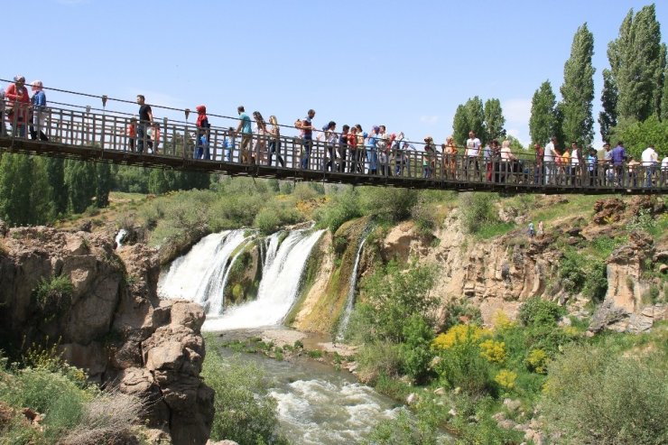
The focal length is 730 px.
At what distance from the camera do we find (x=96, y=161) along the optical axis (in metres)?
17.5

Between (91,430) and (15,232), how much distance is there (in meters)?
6.30

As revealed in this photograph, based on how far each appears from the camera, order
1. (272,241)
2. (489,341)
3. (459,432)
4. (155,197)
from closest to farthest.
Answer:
(459,432)
(489,341)
(272,241)
(155,197)

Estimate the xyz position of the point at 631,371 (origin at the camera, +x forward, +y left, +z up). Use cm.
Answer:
(1789, -731, -366)

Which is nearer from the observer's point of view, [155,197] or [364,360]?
[364,360]

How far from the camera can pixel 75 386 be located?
12.9 meters

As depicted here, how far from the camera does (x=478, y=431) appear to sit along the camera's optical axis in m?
21.3

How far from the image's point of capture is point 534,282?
2964 centimetres

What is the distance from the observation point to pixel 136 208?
7225 cm

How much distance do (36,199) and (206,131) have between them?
4362 centimetres

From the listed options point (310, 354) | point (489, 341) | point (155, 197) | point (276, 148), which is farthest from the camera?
point (155, 197)

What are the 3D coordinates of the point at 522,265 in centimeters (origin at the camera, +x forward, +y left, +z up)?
(3042, -786, -181)

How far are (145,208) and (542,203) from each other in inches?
1575

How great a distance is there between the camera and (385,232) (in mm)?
38875

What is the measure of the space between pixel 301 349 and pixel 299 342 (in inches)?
21.4

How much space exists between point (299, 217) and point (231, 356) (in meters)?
22.2

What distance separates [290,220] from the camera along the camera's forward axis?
5125 cm

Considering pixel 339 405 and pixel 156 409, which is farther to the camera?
pixel 339 405

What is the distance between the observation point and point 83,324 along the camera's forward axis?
15336 millimetres

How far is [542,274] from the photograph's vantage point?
29.3 meters

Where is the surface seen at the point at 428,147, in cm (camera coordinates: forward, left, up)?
(2309, -299, 238)

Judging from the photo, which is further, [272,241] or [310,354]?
[272,241]

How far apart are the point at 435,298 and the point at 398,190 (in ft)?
29.3
